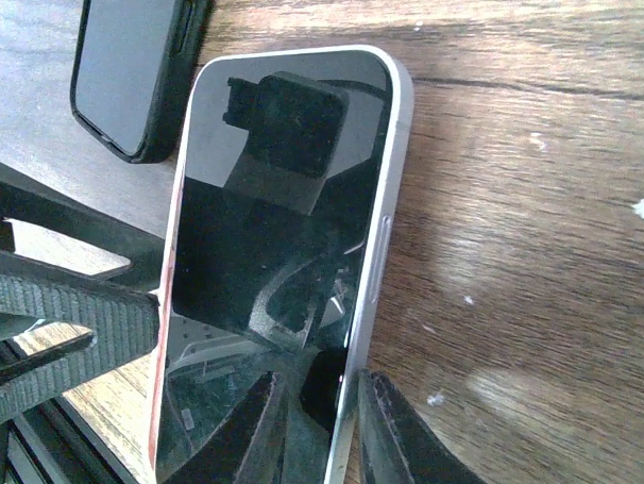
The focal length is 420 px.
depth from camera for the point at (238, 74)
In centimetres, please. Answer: 10.9 centimetres
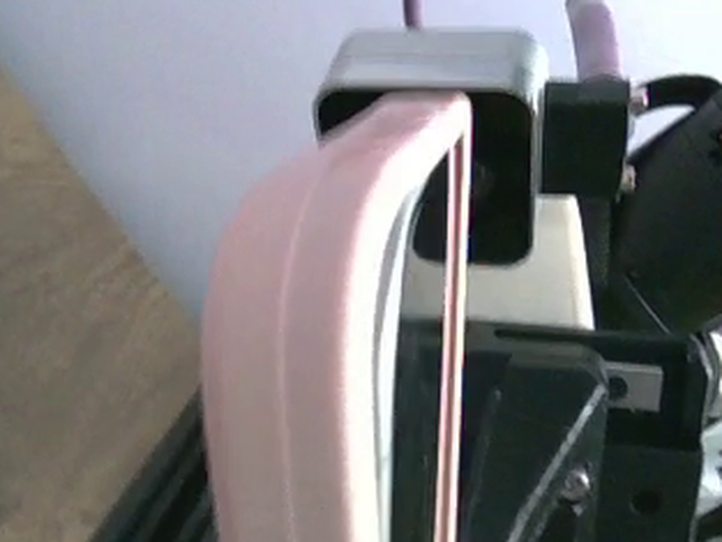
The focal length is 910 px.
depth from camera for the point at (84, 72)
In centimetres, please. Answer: 72.8 centimetres
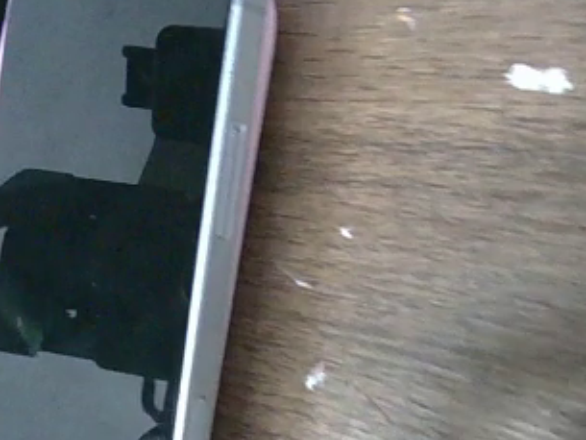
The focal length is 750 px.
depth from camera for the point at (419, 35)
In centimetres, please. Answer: 12.5 centimetres
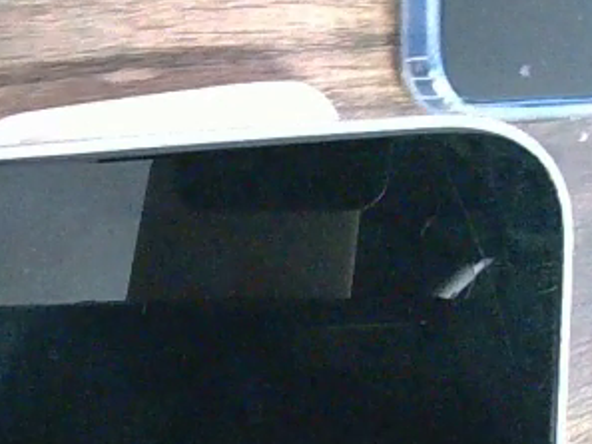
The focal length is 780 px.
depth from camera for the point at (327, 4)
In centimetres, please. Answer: 16.7 centimetres
